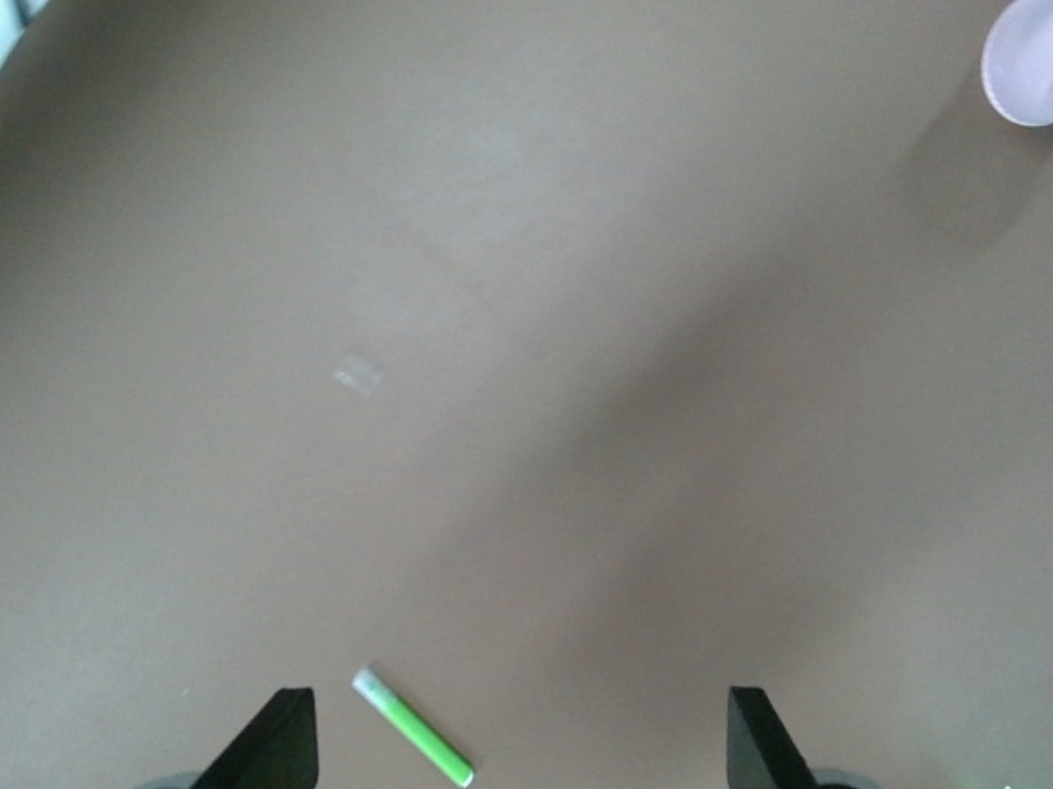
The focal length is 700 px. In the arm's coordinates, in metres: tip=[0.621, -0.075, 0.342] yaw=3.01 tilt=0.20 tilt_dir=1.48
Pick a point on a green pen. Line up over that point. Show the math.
Green pen: pixel (396, 710)
Going straight down, the gripper lands at: (547, 387)
Offset right in the picture ≈ -0.129 m
Offset up in the picture ≈ -0.257 m
Picture right, in the arm's axes = (cos(yaw), sin(yaw)) = (cos(3.01), sin(3.01)) = (-0.991, 0.131)
Picture up, in the arm's axes = (-sin(yaw), cos(yaw)) = (-0.131, -0.991)
Move = offset right · picture right + offset up · picture up = -0.129 · (-0.991, 0.131) + (-0.257) · (-0.131, -0.991) = (0.162, 0.238) m
Target = tip + move = (0.621, -0.075) + (0.162, 0.238) = (0.783, 0.163) m
Distance to move = √(0.162² + 0.238²) = 0.288 m
Lined up before the move (within 0.02 m)? 0.288 ≥ 0.02, so no
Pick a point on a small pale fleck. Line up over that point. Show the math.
Small pale fleck: pixel (356, 372)
Going straight down, the gripper lands at: (547, 387)
Offset right in the picture ≈ -0.134 m
Offset up in the picture ≈ 0.015 m
Picture right, in the arm's axes = (cos(yaw), sin(yaw)) = (cos(3.01), sin(3.01)) = (-0.991, 0.131)
Picture up, in the arm's axes = (-sin(yaw), cos(yaw)) = (-0.131, -0.991)
Move = offset right · picture right + offset up · picture up = -0.134 · (-0.991, 0.131) + 0.015 · (-0.131, -0.991) = (0.131, -0.032) m
Target = tip + move = (0.621, -0.075) + (0.131, -0.032) = (0.752, -0.107) m
Distance to move = √(0.131² + (-0.032)²) = 0.135 m
Lined up before the move (within 0.02 m)? 0.135 ≥ 0.02, so no
